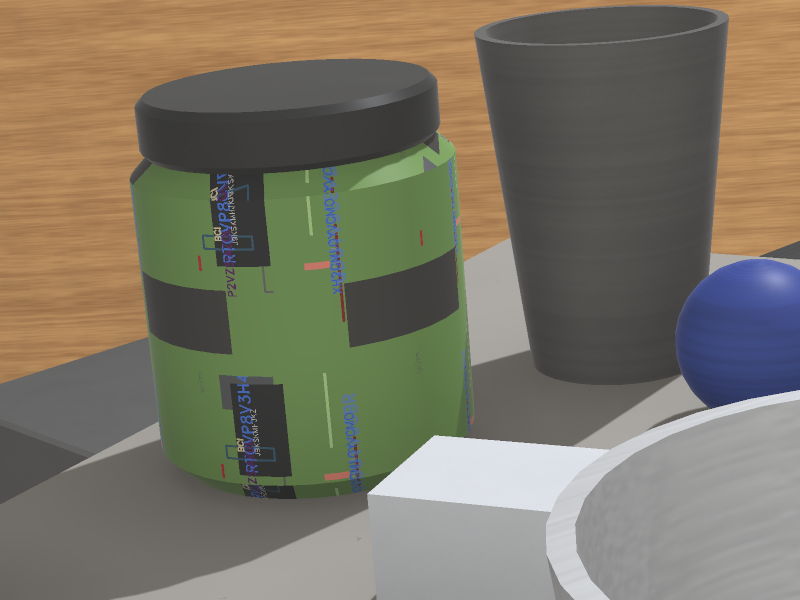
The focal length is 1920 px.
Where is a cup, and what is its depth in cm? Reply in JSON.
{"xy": [607, 177], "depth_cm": 51.8}
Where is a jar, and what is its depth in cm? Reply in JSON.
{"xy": [301, 274], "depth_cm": 45.6}
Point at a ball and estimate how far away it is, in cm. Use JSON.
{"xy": [741, 333], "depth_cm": 48.1}
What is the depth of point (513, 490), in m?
0.394
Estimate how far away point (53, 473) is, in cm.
177.3
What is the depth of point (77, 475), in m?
0.506
